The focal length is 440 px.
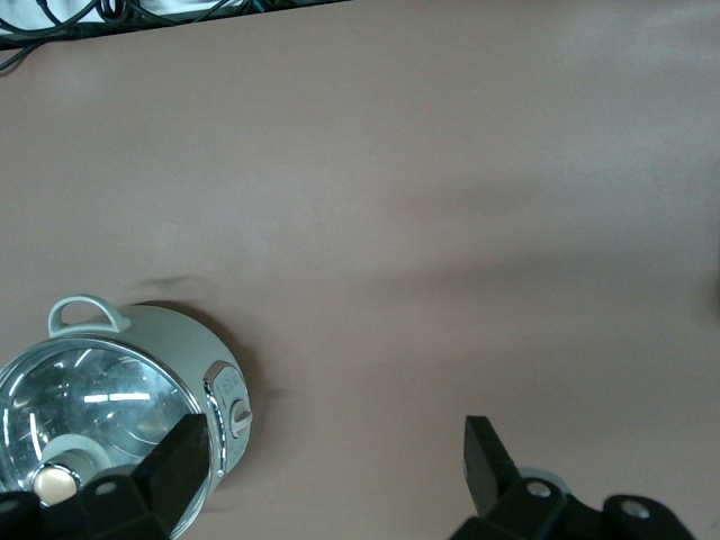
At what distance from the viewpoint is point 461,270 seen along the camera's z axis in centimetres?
52.7

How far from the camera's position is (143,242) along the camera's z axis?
1.766 feet

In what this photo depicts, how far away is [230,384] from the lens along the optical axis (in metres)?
0.477

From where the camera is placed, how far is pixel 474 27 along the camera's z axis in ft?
1.598

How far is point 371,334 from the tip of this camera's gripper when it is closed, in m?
0.381

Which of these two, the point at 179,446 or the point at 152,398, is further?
the point at 152,398

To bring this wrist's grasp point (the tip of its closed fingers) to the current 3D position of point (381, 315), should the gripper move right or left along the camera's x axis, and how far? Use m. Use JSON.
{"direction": "right", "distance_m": 0.033}

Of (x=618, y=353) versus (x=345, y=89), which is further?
(x=618, y=353)

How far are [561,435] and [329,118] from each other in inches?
19.26

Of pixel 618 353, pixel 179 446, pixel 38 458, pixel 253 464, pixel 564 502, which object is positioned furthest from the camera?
pixel 253 464

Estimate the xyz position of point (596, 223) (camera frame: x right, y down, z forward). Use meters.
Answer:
(0.276, -0.061, 0.513)

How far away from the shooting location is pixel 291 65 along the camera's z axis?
1.642 ft

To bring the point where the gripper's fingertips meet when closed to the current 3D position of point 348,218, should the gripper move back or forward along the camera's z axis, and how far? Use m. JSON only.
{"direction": "forward", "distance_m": 0.360}

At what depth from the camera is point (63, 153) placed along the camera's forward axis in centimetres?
52.6

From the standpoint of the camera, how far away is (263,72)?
0.503 meters

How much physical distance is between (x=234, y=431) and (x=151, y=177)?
316 mm

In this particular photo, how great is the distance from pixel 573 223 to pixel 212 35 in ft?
1.558

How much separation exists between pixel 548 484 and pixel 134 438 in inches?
20.02

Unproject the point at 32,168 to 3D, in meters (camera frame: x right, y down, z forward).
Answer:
(-0.406, -0.131, 0.530)

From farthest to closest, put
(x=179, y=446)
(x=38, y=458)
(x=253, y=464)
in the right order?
(x=253, y=464) → (x=38, y=458) → (x=179, y=446)

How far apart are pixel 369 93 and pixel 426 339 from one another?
0.300m

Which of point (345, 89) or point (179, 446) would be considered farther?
point (345, 89)

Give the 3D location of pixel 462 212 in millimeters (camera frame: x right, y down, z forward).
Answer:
(118, -74, 517)

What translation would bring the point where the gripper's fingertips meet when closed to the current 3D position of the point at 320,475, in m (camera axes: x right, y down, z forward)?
(-0.047, 0.204, 0.412)

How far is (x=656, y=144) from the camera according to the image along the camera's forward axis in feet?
1.631

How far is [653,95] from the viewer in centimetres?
49.0
